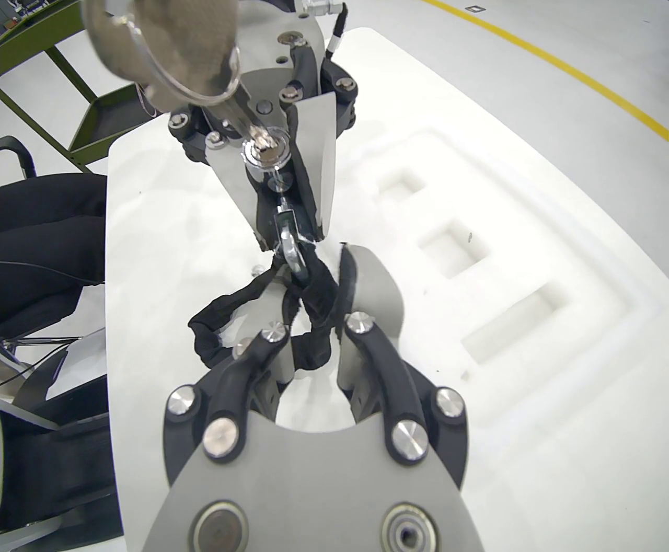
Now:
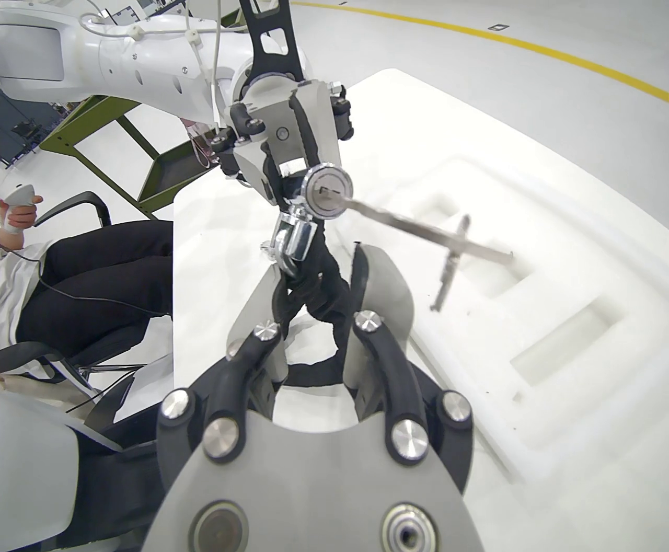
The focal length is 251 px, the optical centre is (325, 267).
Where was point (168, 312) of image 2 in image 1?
[103, 281]
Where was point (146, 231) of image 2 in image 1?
[77, 186]
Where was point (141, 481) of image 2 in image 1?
[80, 459]
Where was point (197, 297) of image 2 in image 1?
[135, 264]
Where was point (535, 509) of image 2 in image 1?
[475, 479]
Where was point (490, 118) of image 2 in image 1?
[463, 96]
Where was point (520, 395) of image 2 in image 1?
[468, 374]
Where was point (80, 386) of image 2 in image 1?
[7, 361]
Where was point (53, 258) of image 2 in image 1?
out of view
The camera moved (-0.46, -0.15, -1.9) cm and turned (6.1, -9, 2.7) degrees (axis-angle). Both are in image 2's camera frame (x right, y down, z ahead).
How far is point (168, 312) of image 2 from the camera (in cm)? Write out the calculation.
Match in image 1: (103, 281)
Lens distortion: too large to triangulate
Depth by eye ≈ 61.0 cm
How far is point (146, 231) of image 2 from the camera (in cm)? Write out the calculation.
Match in image 1: (77, 186)
Lens distortion: too large to triangulate
Depth by eye ≈ 68.0 cm
